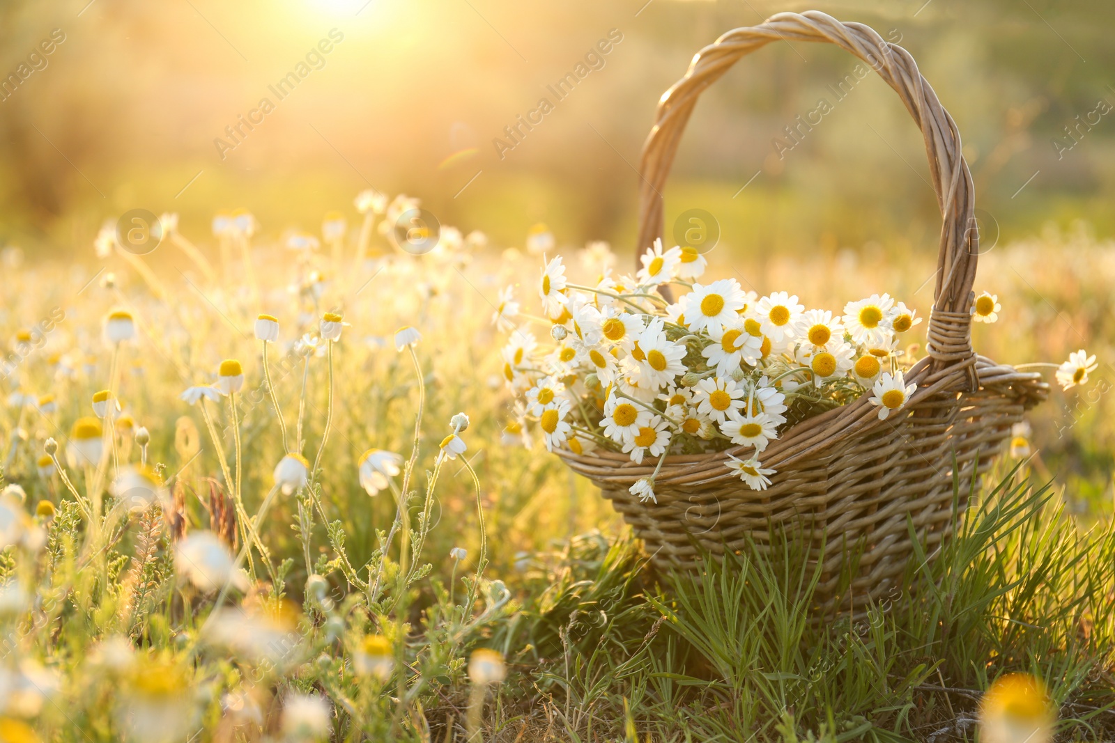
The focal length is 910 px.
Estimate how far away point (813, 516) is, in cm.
52.1
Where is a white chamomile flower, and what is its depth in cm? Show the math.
Position in the image: (208, 562)
Endpoints: (178, 542), (247, 587)
Size in pixels = √((247 − 178)² + (587 − 542)²) = 82 px
Actual size ≈ 3.2 cm
Depth = focal length × actual size ÷ size in pixels = 910 × 3.2 ÷ 82 = 35.5 cm
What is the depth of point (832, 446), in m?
0.501
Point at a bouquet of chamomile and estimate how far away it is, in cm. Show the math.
Position in the image: (690, 361)
Endpoints: (503, 368), (911, 361)
Size in pixels = √((911 − 503)² + (368 − 361)²) = 408 px
Actual size ≈ 23.8 cm
Depth = focal length × actual size ÷ size in pixels = 910 × 23.8 ÷ 408 = 53.1 cm
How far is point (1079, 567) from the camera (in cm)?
59.2
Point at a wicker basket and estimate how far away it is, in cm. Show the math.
Position in the image: (850, 439)
Endpoints: (823, 604), (858, 24)
Size in pixels = √((858 − 823)² + (604 − 24)²) = 581 px
Actual size ≈ 33.9 cm
Depth = focal length × actual size ÷ size in pixels = 910 × 33.9 ÷ 581 = 53.1 cm
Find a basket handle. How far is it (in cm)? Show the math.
Position in the image: (921, 111)
Endpoints: (697, 53), (978, 251)
Size in pixels = √((978 − 697)² + (251 − 53)²) = 344 px
Actual size ≈ 19.7 cm
Depth = focal length × actual size ÷ size in pixels = 910 × 19.7 ÷ 344 = 52.1 cm
